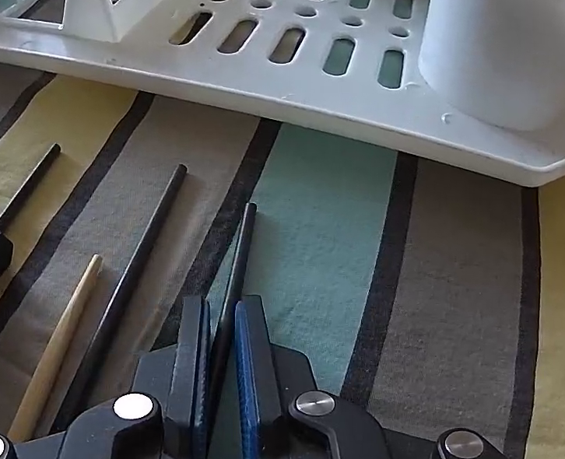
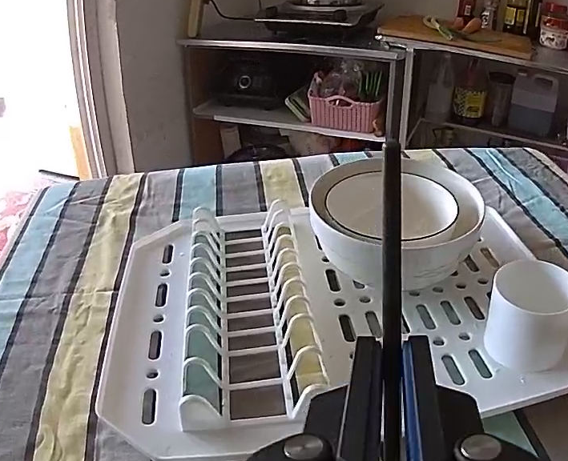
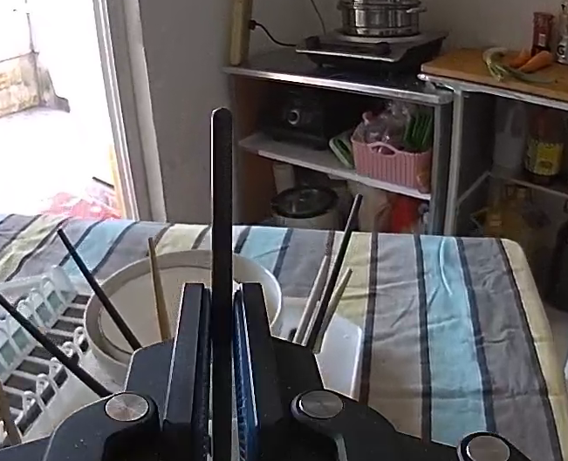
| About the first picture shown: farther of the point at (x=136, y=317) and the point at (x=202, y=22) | The point at (x=202, y=22). |
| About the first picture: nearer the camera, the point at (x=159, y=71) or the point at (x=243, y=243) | The point at (x=243, y=243). |
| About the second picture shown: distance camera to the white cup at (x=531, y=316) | 305mm. |
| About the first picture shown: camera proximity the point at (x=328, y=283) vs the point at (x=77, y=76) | The point at (x=328, y=283). |
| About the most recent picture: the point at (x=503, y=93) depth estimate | 1104mm. |
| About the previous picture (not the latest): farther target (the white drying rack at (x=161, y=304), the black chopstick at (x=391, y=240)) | The white drying rack. |
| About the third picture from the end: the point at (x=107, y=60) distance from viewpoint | 180mm. |
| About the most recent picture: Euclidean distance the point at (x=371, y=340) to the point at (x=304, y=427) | 416mm. |
